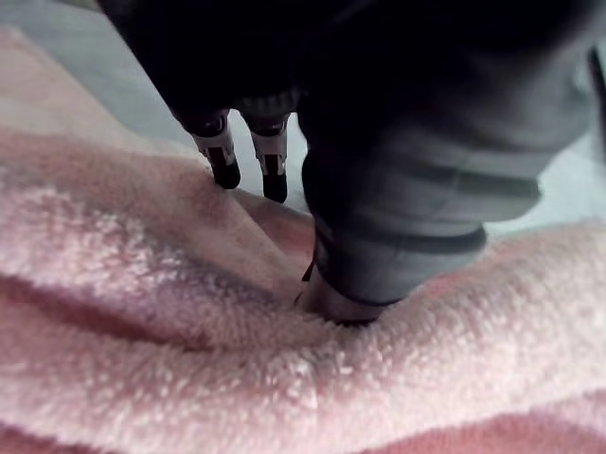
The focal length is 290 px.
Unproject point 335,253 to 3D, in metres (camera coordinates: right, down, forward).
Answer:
(0.008, 0.006, 0.092)

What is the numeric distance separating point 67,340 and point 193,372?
1.54 inches

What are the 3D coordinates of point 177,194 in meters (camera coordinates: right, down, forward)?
(-0.078, -0.024, 0.166)

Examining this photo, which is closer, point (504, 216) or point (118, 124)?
point (504, 216)

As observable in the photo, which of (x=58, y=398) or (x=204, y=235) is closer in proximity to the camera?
(x=58, y=398)

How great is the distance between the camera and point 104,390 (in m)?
0.08

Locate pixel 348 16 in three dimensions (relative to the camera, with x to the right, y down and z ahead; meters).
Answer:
(0.008, -0.045, 0.059)

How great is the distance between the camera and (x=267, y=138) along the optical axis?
5.87 inches

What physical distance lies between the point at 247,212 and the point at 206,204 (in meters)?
0.03

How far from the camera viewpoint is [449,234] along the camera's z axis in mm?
82

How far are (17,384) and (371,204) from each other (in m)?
0.11

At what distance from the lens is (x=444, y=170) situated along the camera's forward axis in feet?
0.22

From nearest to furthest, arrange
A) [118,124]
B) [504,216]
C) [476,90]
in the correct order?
[476,90], [504,216], [118,124]

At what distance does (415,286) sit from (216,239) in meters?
0.11

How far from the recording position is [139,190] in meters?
0.15

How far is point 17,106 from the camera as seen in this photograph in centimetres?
16.8

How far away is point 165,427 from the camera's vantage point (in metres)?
0.08

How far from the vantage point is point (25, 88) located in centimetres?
16.9

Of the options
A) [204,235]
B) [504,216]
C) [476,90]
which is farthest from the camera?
[204,235]

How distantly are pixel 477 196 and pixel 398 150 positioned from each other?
0.087 feet

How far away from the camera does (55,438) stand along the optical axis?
72 mm

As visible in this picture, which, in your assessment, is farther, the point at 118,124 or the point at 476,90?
the point at 118,124

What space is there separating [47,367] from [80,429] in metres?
0.02
